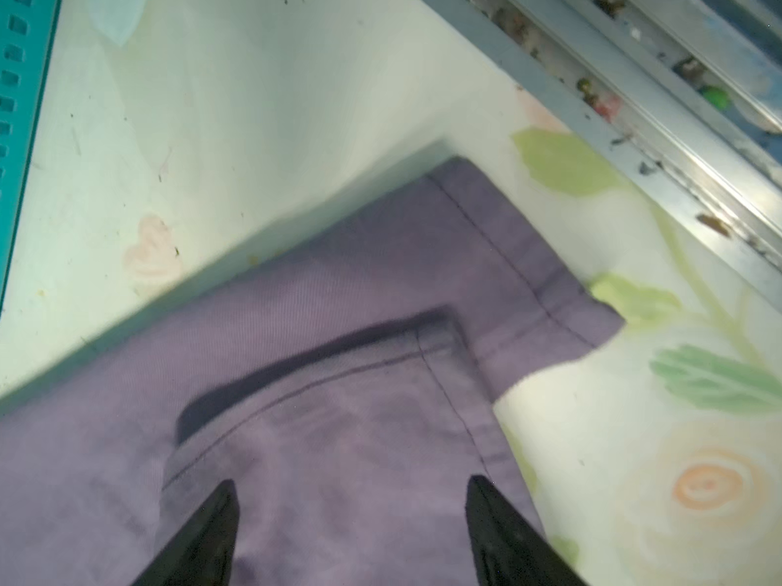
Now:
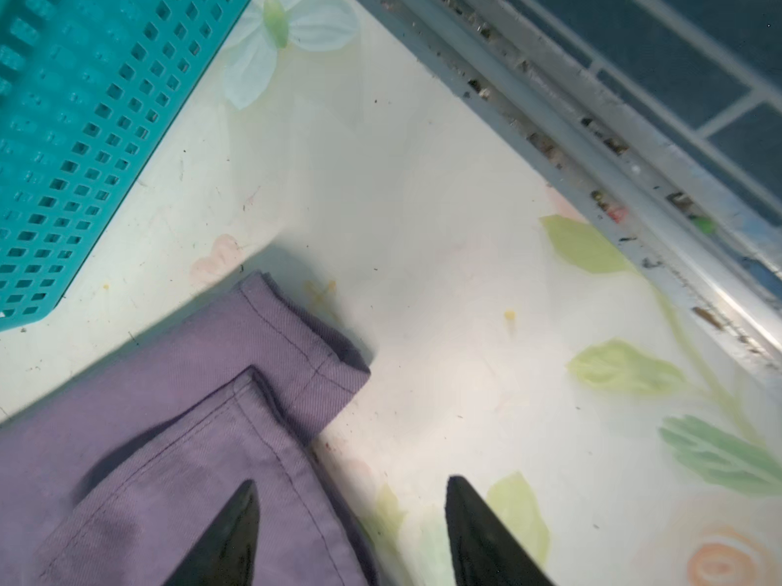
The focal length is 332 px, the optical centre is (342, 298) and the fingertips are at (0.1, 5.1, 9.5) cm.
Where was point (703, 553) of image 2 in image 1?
[690, 474]
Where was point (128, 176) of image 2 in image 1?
[15, 162]
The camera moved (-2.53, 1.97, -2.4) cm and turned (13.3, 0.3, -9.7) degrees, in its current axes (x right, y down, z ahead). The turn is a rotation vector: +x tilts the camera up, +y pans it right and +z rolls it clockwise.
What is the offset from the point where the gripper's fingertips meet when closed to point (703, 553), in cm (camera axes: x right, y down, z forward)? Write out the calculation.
Match in image 1: (690, 474)
Lens distortion: small
With the camera's turn undone = (690, 474) rotated by (-13.3, -0.3, 9.7) degrees = (707, 660)
Disparity in y = 660 - 553 = 107 px
Pixels from centre = 660 - 298 = 362 px
Depth = (focal length · move down - pixels from centre · move ahead) / disparity = (332 · 1.97 - 362 · (-2.4)) / 107 = (654.04 - (-868.8)) / 107 = 1522.84 / 107 = 14.2 cm
Right of the camera ≈ 15.6 cm
Down from the camera ≈ 10.2 cm
From the fingertips = (right, down, depth) - fingertips = (15.6, 10.2, 14.2) - (0.1, 5.1, 9.5) = (15.5, 5.1, 4.7) cm
Between the fingers? no
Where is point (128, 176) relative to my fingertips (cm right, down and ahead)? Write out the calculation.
Match in image 1: (15, 162)
Lens distortion: small
With the camera's turn undone = (15, 162) rotated by (-13.3, -0.3, 9.7) degrees = (57, 197)
Disparity in x = 57 - 128 = -71 px
Pixels from centre = 57 - 342 = -285 px
Depth = (focal length · move right - pixels from centre · move ahead) / disparity = (332 · (-2.53) - (-285) · (-2.4)) / (-71) = (-839.96 - 684) / (-71) = -1523.96 / (-71) = 21.5 cm
Right of the camera ≈ -13.9 cm
Down from the camera ≈ -7.4 cm
From the fingertips = (right, down, depth) - fingertips = (-13.9, -7.4, 21.5) - (0.1, 5.1, 9.5) = (-14.0, -12.5, 12.0) cm
Between the fingers? no
